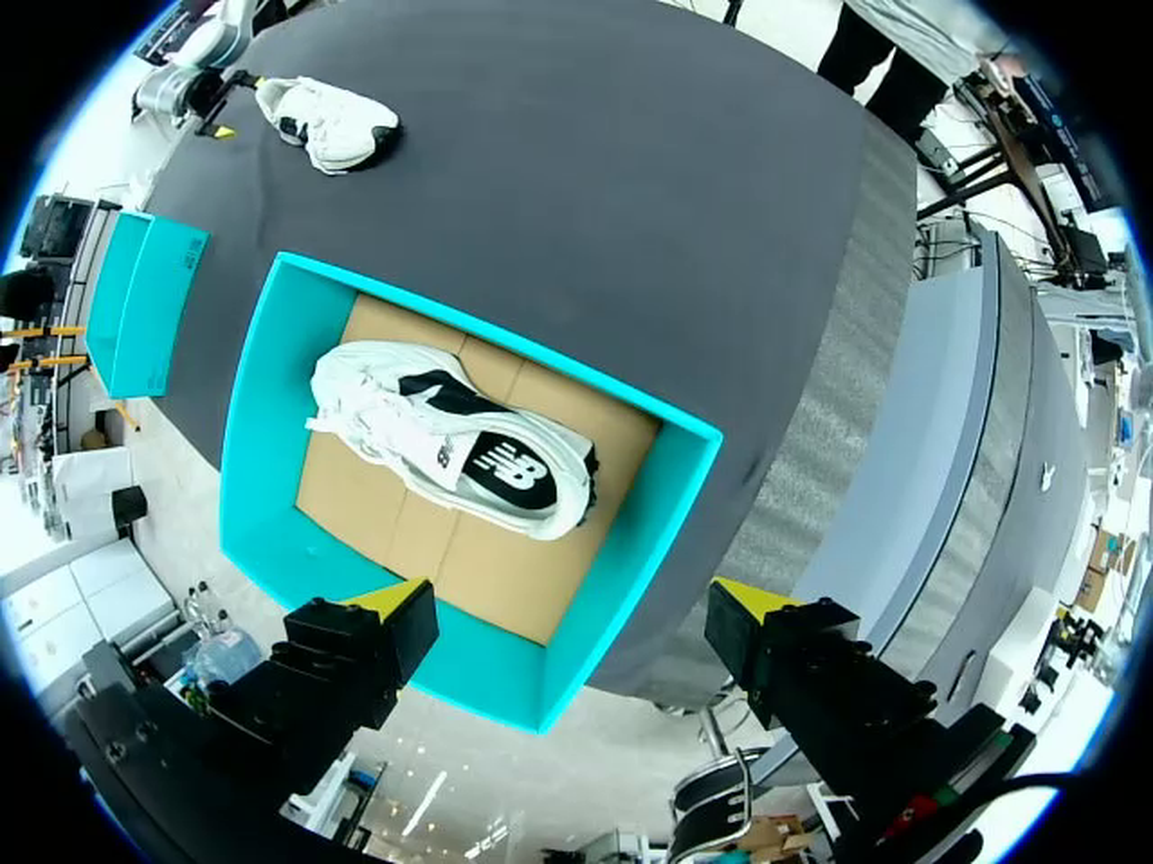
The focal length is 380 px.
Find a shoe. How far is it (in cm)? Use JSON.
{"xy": [402, 404], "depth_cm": 26.7}
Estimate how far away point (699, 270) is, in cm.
34.4
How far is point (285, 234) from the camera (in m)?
0.340
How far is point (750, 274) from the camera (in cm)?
34.3
